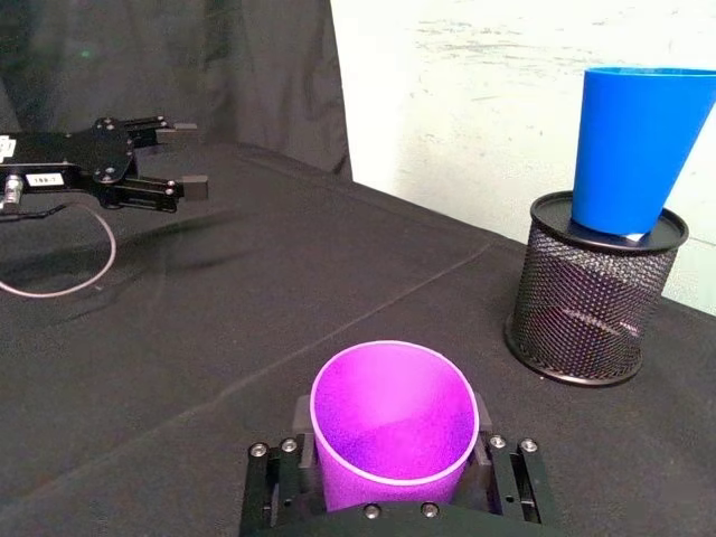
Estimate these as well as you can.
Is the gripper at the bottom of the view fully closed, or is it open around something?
It is partly open, with its fingers on either side of a cup.
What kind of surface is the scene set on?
It is set on a surface covered with dark cloth.
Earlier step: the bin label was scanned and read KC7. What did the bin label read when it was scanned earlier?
KC7
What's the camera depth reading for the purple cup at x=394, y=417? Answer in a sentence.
The camera is separated from the purple cup at x=394, y=417 by 17.3 cm.
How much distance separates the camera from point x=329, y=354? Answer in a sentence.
Measured from the camera, point x=329, y=354 is 30.5 cm away.
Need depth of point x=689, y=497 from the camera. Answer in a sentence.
Looking through the camera, point x=689, y=497 is about 20.8 cm away.
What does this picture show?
A robot gripper holds a purple-pink cup over a dark cloth, with a blue cup on top of a black mesh container to the right and another robot gripper to the left.
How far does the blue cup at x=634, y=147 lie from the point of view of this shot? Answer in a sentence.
The camera is separated from the blue cup at x=634, y=147 by 21.6 cm.
